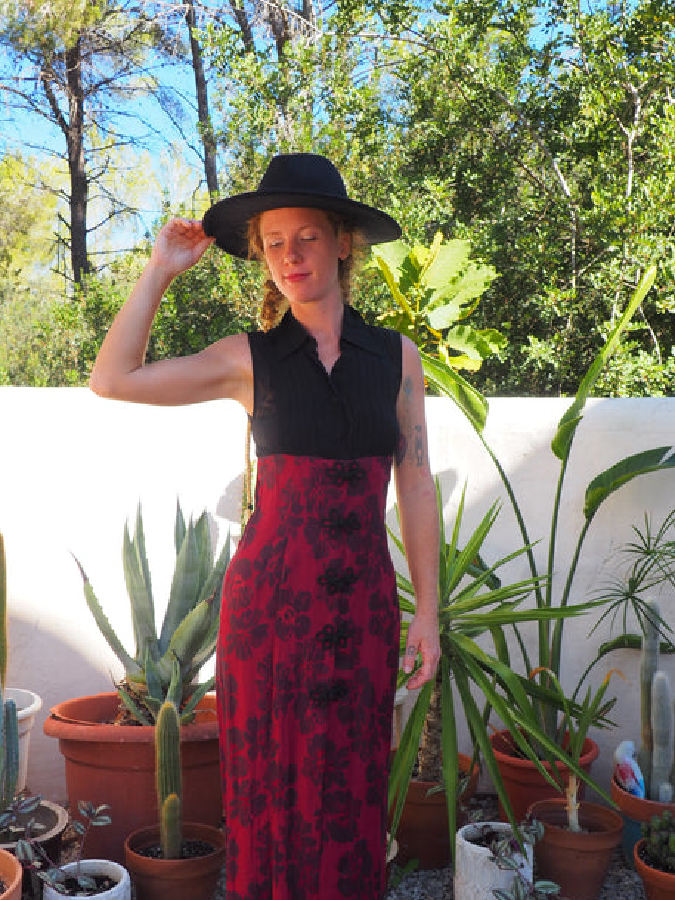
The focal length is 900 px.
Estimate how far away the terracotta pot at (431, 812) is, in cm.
274.0
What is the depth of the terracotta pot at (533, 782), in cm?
278.5
